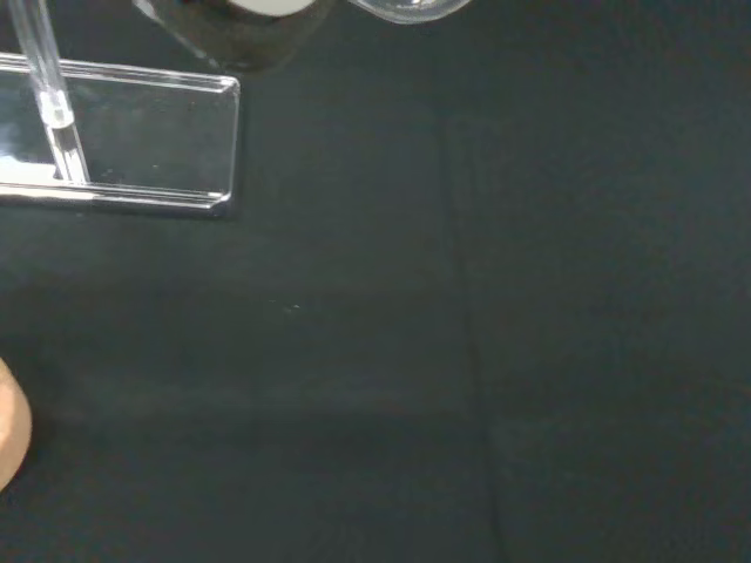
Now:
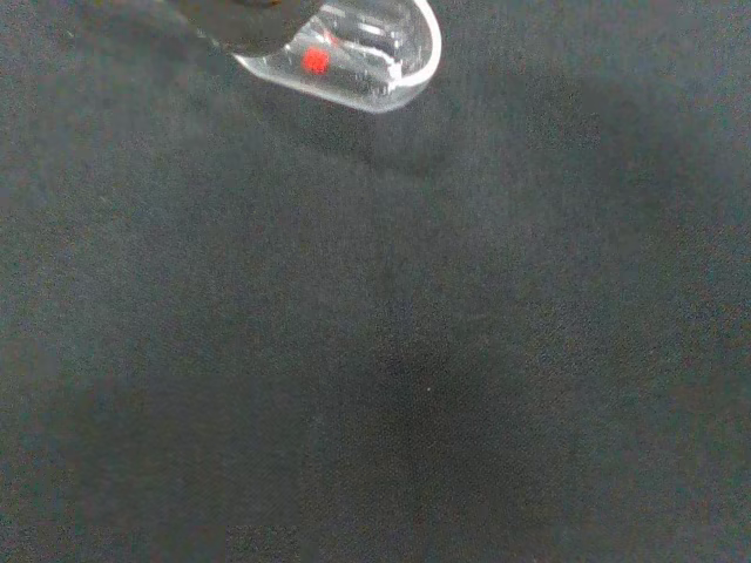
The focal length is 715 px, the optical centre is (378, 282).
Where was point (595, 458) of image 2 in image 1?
[554, 331]
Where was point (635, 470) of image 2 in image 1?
[572, 337]
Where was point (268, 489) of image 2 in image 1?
[417, 329]
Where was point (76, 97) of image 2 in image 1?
[332, 174]
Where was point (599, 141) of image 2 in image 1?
[561, 202]
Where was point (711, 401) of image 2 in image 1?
[608, 314]
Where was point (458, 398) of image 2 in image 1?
[495, 303]
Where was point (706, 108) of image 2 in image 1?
[615, 190]
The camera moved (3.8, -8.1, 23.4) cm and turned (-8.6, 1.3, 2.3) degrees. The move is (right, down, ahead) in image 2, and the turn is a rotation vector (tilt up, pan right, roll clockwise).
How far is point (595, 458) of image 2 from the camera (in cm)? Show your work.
Same point in image 1: (554, 331)
Lens distortion: small
Without the rotation = (554, 331) rotated by (8.6, -1.3, -2.3) degrees = (537, 217)
Disparity in y = 217 - 458 = -241 px
Pixels from centre = 217 - 282 = -65 px
Depth = (focal length * move down - pixels from centre * move ahead) / disparity = (715 * (-8.1) - (-65) * 23.4) / (-241) = (-5791.5 - (-1521)) / (-241) = -4270.5 / (-241) = 17.7 cm
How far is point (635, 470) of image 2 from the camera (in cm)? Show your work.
Same point in image 1: (572, 337)
Lens distortion: small
Without the rotation = (572, 337) rotated by (8.6, -1.3, -2.3) degrees = (555, 222)
Disparity in y = 222 - 470 = -248 px
Pixels from centre = 222 - 282 = -60 px
Depth = (focal length * move down - pixels from centre * move ahead) / disparity = (715 * (-8.1) - (-60) * 23.4) / (-248) = (-5791.5 - (-1404)) / (-248) = -4387.5 / (-248) = 17.7 cm
